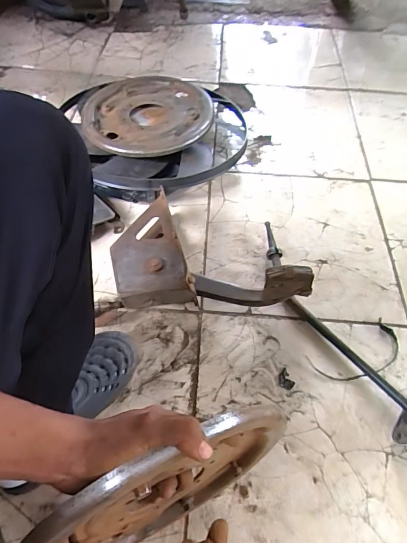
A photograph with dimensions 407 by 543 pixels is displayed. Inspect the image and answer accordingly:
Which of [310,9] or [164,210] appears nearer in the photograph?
[164,210]

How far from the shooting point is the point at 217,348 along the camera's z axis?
65.7 cm

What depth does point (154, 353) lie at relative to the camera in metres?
0.66

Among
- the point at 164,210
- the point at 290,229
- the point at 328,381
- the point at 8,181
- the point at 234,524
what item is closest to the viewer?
the point at 8,181

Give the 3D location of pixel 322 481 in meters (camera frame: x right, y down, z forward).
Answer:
(0.178, 0.313, 0.546)

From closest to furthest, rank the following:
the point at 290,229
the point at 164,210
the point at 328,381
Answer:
the point at 328,381 → the point at 164,210 → the point at 290,229

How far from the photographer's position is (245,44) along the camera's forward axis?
3.666 feet

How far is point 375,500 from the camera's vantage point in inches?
20.89

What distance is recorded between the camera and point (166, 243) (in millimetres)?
692

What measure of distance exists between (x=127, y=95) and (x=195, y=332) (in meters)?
0.58

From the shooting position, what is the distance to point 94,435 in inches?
11.34

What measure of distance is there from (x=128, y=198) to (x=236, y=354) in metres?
0.40

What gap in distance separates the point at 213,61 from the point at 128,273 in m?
0.76

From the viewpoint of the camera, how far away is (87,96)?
0.91m

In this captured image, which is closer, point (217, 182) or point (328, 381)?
point (328, 381)

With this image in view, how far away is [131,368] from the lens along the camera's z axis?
59.7cm

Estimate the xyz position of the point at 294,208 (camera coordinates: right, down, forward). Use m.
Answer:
(0.203, -0.141, 0.818)

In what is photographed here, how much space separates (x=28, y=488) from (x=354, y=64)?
1.25m

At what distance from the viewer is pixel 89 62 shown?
3.684 feet

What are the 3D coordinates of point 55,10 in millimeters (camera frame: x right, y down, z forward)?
(-471, -832, 1165)

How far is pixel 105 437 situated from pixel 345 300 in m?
0.55

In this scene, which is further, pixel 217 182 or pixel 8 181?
pixel 217 182

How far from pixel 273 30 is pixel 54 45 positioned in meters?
0.68
